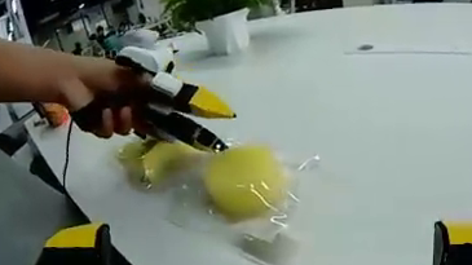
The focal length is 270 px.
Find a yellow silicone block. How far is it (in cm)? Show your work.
Position in the image: (246, 180)
Edge pixels: (211, 197), (281, 165)
Apparent size = √((281 - 211)² + (197 - 165)²) = 77 px
Physical size ≈ 7.8 cm
Distance = focal length · physical size / apparent size = 270 · 7.8 / 77 = 27.4 cm
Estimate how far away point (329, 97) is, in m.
0.438
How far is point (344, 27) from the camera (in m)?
0.811
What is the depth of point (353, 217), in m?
0.226
